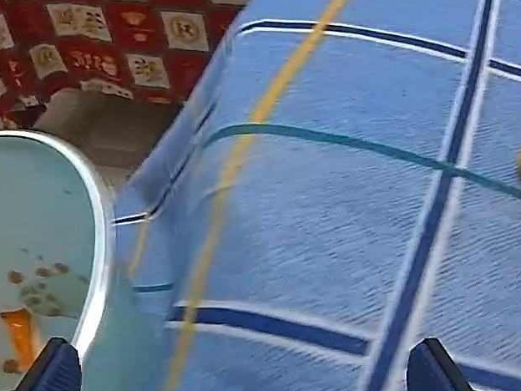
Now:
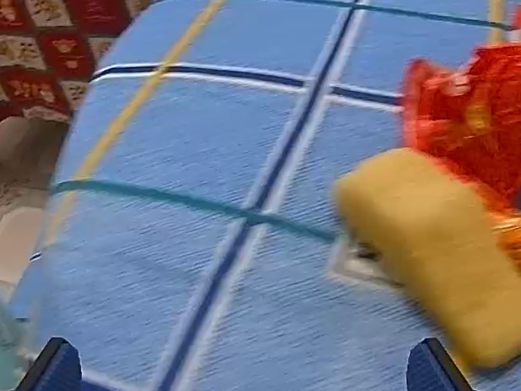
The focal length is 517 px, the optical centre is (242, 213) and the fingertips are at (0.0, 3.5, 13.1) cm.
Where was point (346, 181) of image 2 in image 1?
out of view
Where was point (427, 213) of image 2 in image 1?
out of view
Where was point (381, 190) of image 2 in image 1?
out of view
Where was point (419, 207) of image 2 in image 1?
out of view
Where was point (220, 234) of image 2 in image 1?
[423, 183]
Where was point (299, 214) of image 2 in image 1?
[487, 171]
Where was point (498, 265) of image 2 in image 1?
out of view
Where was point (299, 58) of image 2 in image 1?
[453, 31]
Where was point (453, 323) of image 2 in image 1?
out of view
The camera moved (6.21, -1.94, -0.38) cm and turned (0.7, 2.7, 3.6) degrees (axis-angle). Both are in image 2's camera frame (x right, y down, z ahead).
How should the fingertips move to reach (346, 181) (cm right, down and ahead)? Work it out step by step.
In image 1: out of view, so can't triangulate
Estimated depth ≈ 16.9 cm
Right of the camera = (x - centre x) * depth / focal length = (346 - 242) * 16.9 / 517 = 3.4 cm
Down from the camera = (y - centre y) * depth / focal length = (181 - 213) * 16.9 / 517 = -1.0 cm
From the fingertips = (right, down, depth) - fingertips = (3.4, -1.0, 16.9) - (0.0, 3.5, 13.1) = (3.4, -4.5, 3.8) cm
Is that point where the fingertips would close? no
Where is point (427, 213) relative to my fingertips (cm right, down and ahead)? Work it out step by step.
In image 1: out of view, so can't triangulate
Estimated depth ≈ 14.8 cm
Right of the camera ≈ 5.5 cm
Down from the camera ≈ 0.0 cm
From the fingertips = (right, down, depth) - fingertips = (5.5, 0.0, 14.8) - (0.0, 3.5, 13.1) = (5.5, -3.5, 1.7) cm
Is that point where the fingertips would close? no
